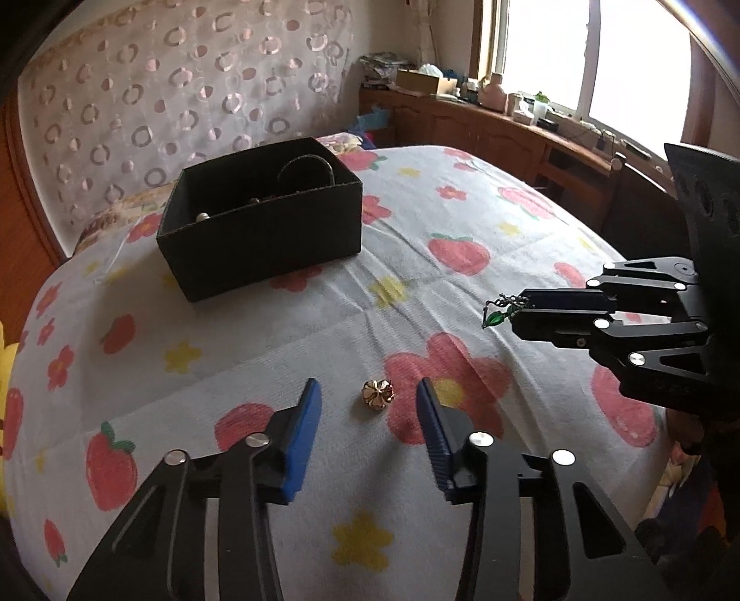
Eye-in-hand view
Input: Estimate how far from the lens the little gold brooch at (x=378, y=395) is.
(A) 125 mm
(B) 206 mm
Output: A
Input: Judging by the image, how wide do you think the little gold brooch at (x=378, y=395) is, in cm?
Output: 1.5 cm.
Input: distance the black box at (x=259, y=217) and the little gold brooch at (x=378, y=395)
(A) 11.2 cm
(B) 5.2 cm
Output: A
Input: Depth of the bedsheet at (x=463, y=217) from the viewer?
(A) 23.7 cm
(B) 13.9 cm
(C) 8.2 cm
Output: A
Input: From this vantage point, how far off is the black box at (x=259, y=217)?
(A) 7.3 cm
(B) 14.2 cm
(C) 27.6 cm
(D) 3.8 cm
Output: B
